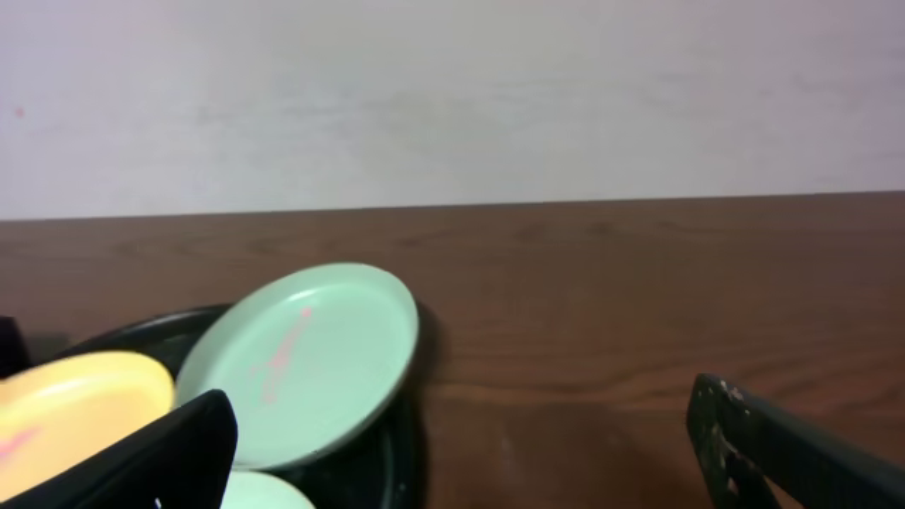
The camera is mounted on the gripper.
In the direction the gripper is pointing, how far off is the back mint plate near (x=306, y=359)?

21.7 centimeters

In the left-right direction, how far is the back mint plate near (x=306, y=359) from the fingers?

11.2 centimeters to the left

Do you need to move left to be aligned with the yellow plate near (x=71, y=403)?

yes

what depth is the yellow plate near (x=71, y=403) at

35.2 centimeters

